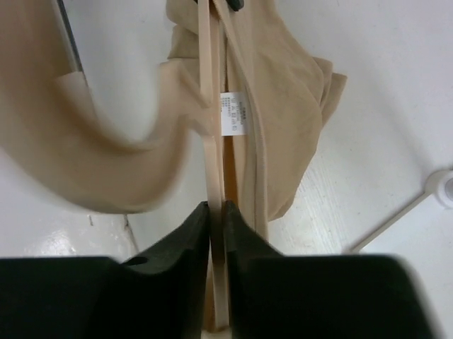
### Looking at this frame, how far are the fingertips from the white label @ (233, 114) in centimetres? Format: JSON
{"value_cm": 8.1}

